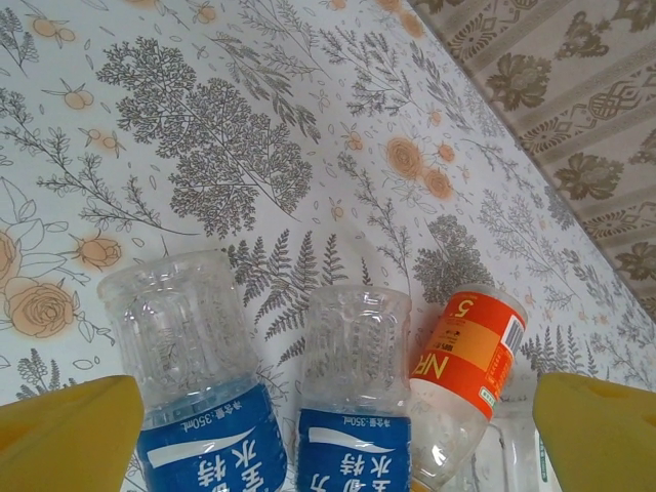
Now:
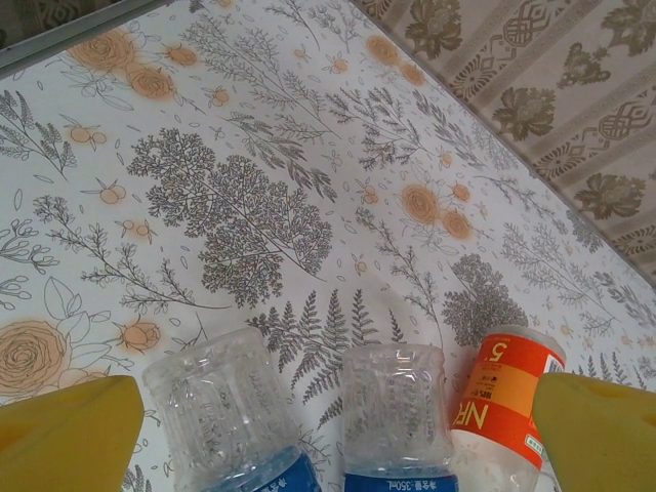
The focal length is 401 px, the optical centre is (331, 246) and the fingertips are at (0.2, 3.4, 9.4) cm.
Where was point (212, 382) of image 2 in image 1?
[173, 300]
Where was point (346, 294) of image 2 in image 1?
[320, 237]
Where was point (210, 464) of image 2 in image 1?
[164, 380]
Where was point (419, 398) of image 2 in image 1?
[383, 341]
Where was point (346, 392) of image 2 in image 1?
[310, 333]
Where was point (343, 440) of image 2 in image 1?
[303, 378]
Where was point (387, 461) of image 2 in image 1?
[345, 398]
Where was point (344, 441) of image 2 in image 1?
[303, 379]
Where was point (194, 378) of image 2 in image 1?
[153, 293]
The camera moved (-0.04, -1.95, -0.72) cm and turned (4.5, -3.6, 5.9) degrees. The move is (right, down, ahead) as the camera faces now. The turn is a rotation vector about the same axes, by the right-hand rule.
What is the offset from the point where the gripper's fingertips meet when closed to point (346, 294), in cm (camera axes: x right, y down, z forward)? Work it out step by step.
Same point in image 1: (320, 237)
Lens distortion: small
With the camera's turn undone = (320, 237) rotated by (-4.5, 3.6, -5.9) degrees = (346, 268)
Shift in y = 268 - 294 = -26 px
Pixels from centre = 268 - 246 = 22 px
Depth = (focal length * move down - pixels from centre * move ahead) / shift = (401 * (-1.95) - 22 * (-0.72)) / (-26) = (-781.95 - (-15.84)) / (-26) = -766.11 / (-26) = 29.5 cm
Right of the camera = (x - centre x) * depth / focal length = (346 - 331) * 29.5 / 401 = 1.1 cm
Down from the camera = (y - centre y) * depth / focal length = (294 - 246) * 29.5 / 401 = 3.5 cm
From the fingertips = (right, down, depth) - fingertips = (1.1, 3.5, 29.5) - (0.2, 3.4, 9.4) = (0.9, 0.1, 20.1) cm
Between the fingers? no
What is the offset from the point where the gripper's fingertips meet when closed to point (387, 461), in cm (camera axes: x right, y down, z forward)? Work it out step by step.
Same point in image 1: (345, 398)
Lens distortion: small
With the camera's turn undone = (345, 398) rotated by (-4.5, 3.6, -5.9) degrees = (389, 432)
Shift in y = 432 - 461 = -29 px
Pixels from centre = 432 - 246 = 186 px
Depth = (focal length * move down - pixels from centre * move ahead) / shift = (401 * (-1.95) - 186 * (-0.72)) / (-29) = (-781.95 - (-133.92)) / (-29) = -648.03 / (-29) = 22.3 cm
Right of the camera ~ 3.2 cm
Down from the camera ~ 12.1 cm
From the fingertips = (right, down, depth) - fingertips = (3.2, 12.1, 22.3) - (0.2, 3.4, 9.4) = (3.0, 8.7, 12.9) cm
Between the fingers? no
